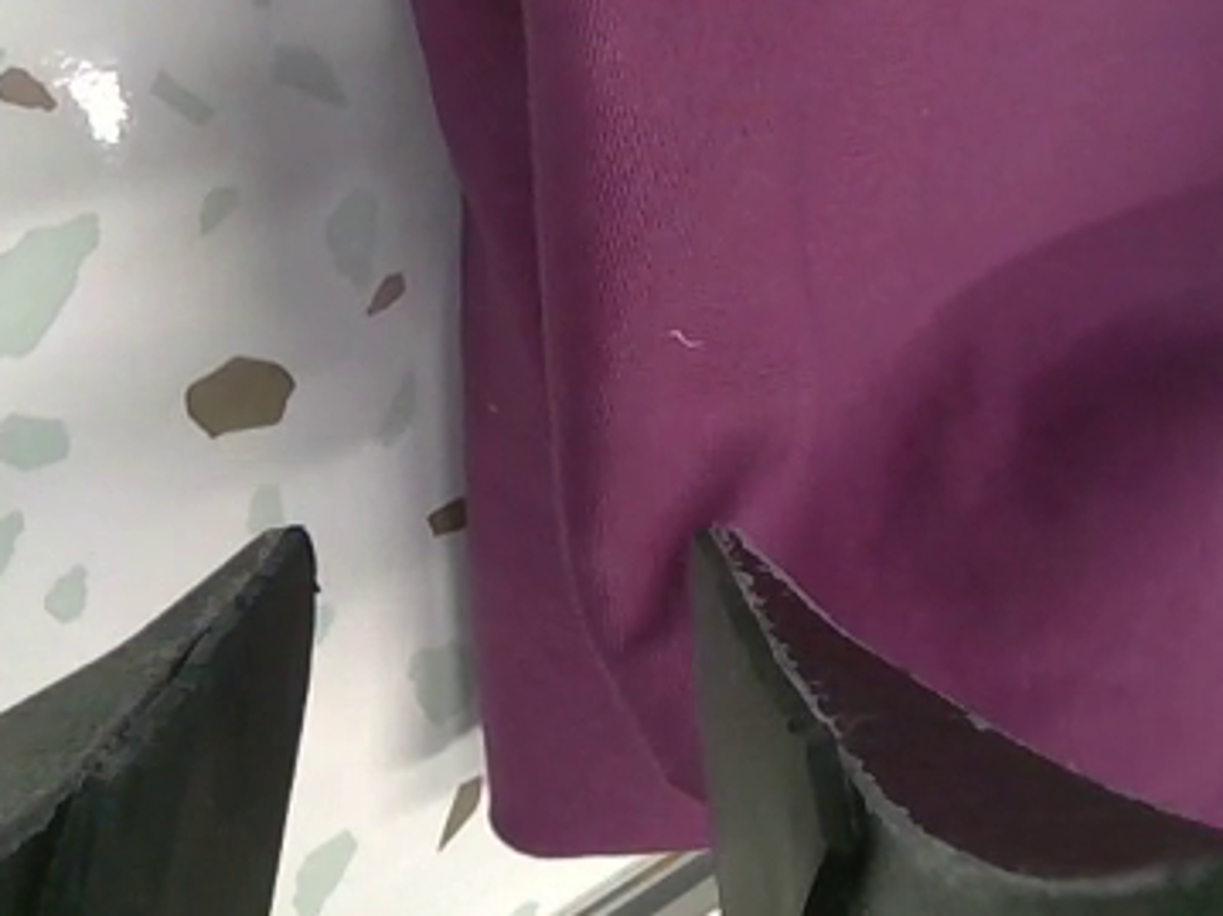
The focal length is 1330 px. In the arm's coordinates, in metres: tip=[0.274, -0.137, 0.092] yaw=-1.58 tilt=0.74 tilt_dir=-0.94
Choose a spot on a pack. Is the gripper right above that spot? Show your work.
Pack: at (999, 107)
Spot straight below the gripper: (205, 299)
Offset right in the picture ≈ 0.108 m
Offset up in the picture ≈ 0.028 m
Picture right, in the arm's axes = (cos(yaw), sin(yaw)) = (cos(-1.58), sin(-1.58)) = (-0.009, -1.000)
Picture up, in the arm's axes = (-sin(yaw), cos(yaw)) = (1.000, -0.009)
Move = offset right × picture right + offset up × picture up = 0.108 × (-0.009, -1.000) + 0.028 × (1.000, -0.009) = (0.027, -0.108) m
Target = tip + move = (0.274, -0.137) + (0.027, -0.108) = (0.301, -0.245) m
Length of the move = √(0.027² + (-0.108)²) = 0.111 m
Lined up (within 0.02 m)? 0.111 ≥ 0.02, so no
